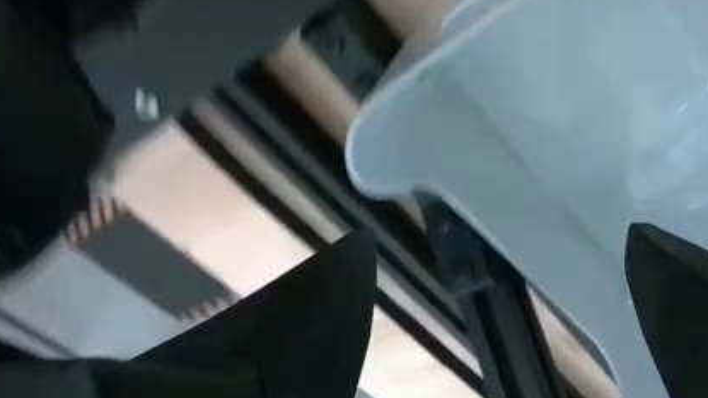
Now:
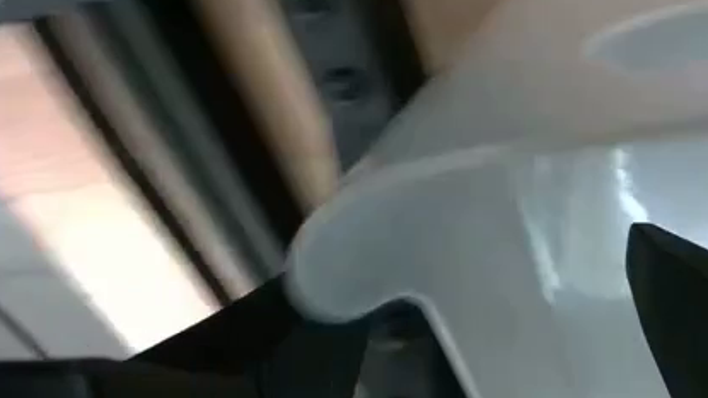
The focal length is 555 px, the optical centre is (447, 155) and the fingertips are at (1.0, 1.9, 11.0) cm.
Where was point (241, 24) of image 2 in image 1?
[304, 76]
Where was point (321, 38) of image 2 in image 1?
[345, 63]
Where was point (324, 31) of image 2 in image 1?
[345, 59]
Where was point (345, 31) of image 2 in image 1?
[356, 55]
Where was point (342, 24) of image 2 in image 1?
[353, 51]
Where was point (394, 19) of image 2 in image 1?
[384, 37]
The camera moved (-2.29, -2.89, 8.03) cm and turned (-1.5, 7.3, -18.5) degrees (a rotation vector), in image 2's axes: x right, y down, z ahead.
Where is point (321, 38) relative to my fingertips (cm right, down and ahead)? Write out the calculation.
Match in image 1: (345, 63)
Lens distortion: small
Without the rotation = (345, 63) rotated by (1.5, -7.3, 18.5) degrees = (309, 5)
Disparity in y = 5 - 38 = -33 px
Pixels from centre = 5 - 155 = -150 px
Depth = (focal length * move down - pixels from centre * move ahead) / disparity = (555 * (-2.89) - (-150) * 8.03) / (-33) = (-1603.95 - (-1204.5)) / (-33) = -399.45 / (-33) = 12.1 cm
Right of the camera = (x - centre x) * depth / focal length = (321 - 447) * 12.1 / 555 = -2.7 cm
Down from the camera = (y - centre y) * depth / focal length = (38 - 155) * 12.1 / 555 = -2.6 cm
From the fingertips = (right, down, depth) - fingertips = (-2.7, -2.6, 12.1) - (1.0, 1.9, 11.0) = (-3.7, -4.5, 1.1) cm
Between the fingers? no
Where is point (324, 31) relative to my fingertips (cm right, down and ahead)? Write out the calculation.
Match in image 1: (345, 59)
Lens distortion: small
Without the rotation = (345, 59) rotated by (1.5, -7.3, 18.5) degrees = (310, 1)
Disparity in y = 1 - 31 = -30 px
Pixels from centre = 1 - 155 = -154 px
Depth = (focal length * move down - pixels from centre * move ahead) / disparity = (555 * (-2.89) - (-154) * 8.03) / (-30) = (-1603.95 - (-1236.62)) / (-30) = -367.33 / (-30) = 12.2 cm
Right of the camera = (x - centre x) * depth / focal length = (324 - 447) * 12.2 / 555 = -2.7 cm
Down from the camera = (y - centre y) * depth / focal length = (31 - 155) * 12.2 / 555 = -2.7 cm
From the fingertips = (right, down, depth) - fingertips = (-2.7, -2.7, 12.2) - (1.0, 1.9, 11.0) = (-3.7, -4.6, 1.2) cm
Between the fingers? no
